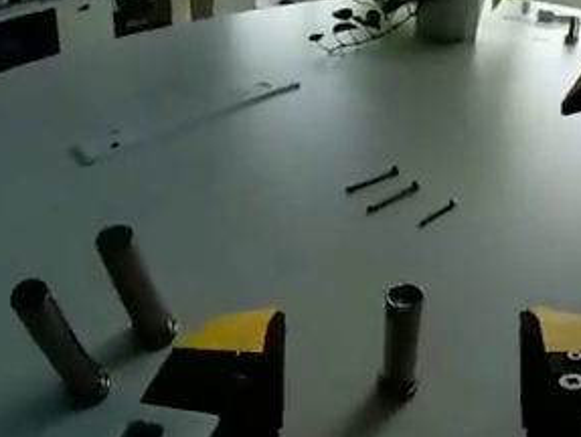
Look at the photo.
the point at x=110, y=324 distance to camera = 226 mm
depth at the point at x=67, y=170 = 373 mm
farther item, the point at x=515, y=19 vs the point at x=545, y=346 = The point at x=515, y=19
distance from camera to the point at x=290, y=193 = 331 mm
